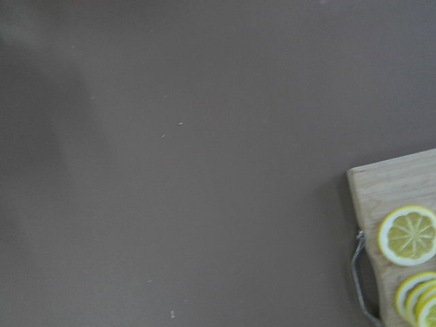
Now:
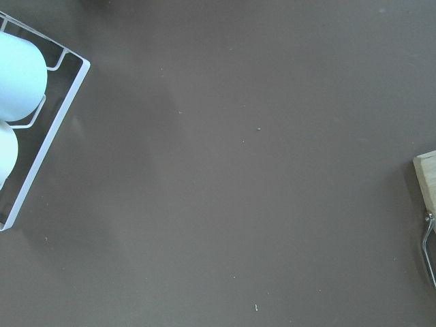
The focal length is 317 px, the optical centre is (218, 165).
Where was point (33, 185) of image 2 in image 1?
out of view
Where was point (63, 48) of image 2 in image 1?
out of view
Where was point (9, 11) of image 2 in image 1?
out of view
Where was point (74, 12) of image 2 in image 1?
out of view
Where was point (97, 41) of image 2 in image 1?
out of view
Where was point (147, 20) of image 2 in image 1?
out of view
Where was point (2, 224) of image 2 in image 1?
out of view
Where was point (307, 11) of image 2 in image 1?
out of view
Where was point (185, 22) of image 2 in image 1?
out of view
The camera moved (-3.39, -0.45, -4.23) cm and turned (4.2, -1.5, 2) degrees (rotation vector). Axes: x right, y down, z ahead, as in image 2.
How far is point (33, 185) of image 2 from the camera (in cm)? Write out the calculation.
In image 1: out of view, so can't triangulate
Depth: about 36.0 cm
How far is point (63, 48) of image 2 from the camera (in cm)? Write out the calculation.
In image 1: out of view, so can't triangulate
Depth: about 33.4 cm
